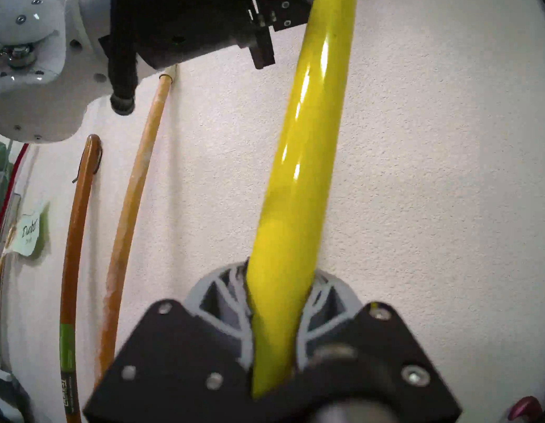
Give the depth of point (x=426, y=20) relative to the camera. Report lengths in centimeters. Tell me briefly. Point (x=426, y=20) appears at a camera distance of 34.8 centimeters.
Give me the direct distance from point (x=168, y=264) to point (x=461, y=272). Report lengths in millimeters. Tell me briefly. In the real scene, point (x=168, y=264) and point (x=461, y=272) are separated by 441 millimeters, point to point.
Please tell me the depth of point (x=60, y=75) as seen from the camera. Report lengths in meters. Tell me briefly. Point (x=60, y=75) lies at roughly 0.122 meters from the camera.
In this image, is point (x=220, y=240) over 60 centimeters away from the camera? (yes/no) No
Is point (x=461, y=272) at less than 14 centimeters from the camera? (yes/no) No
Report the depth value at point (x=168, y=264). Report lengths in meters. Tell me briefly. The depth of point (x=168, y=264) is 0.439 meters.
